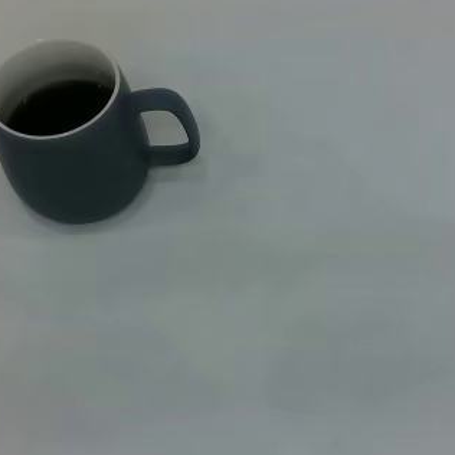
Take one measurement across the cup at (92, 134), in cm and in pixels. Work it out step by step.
Actual size ≈ 11.3 cm
Edge pixels: (29, 47), (136, 196)
Size in pixels = √((136 − 29)² + (196 − 47)²) = 183 px
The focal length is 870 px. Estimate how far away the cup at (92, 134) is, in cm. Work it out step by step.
Distance from the camera = focal length × actual size / size in pixels = 870 × 11.3 / 183 = 53.7 cm
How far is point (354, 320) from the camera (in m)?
0.531
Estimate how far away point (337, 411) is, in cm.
50.3
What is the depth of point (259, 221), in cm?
56.8
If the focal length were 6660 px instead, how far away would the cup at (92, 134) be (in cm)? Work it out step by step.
Distance from the camera = focal length × actual size / size in pixels = 6660 × 11.3 / 183 = 411.2 cm
